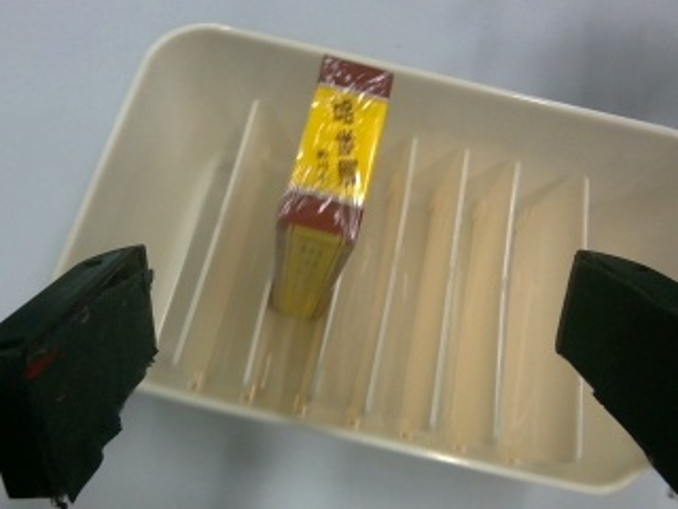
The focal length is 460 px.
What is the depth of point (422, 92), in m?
0.20
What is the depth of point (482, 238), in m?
0.25
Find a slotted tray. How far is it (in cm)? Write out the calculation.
Position in the image: (670, 172)
Edge pixels: (361, 439), (443, 79)
Span in the image = √((443 - 361)² + (439 - 79)²) = 369 px
Actual span ≈ 15.0 cm
Distance = focal length · actual span / span in the image = 460 · 15.0 / 369 = 18.7 cm
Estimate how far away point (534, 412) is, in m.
0.22
